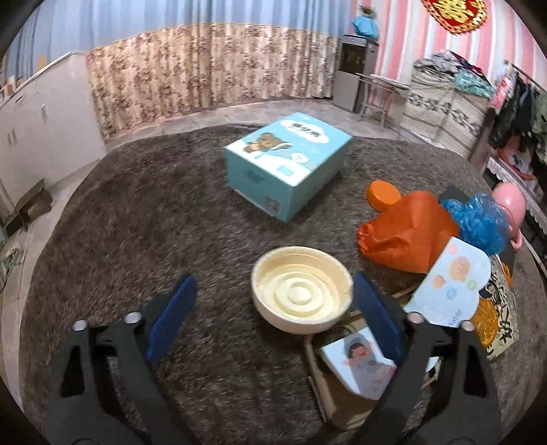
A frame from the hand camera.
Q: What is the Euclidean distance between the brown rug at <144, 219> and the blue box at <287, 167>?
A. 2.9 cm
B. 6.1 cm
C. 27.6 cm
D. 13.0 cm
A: D
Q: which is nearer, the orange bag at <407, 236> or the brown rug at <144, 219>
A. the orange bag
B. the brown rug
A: A
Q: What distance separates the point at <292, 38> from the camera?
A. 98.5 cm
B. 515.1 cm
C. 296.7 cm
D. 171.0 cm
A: D
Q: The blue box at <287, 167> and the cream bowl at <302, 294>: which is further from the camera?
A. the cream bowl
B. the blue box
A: B
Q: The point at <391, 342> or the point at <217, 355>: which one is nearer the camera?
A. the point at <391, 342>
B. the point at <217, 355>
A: A
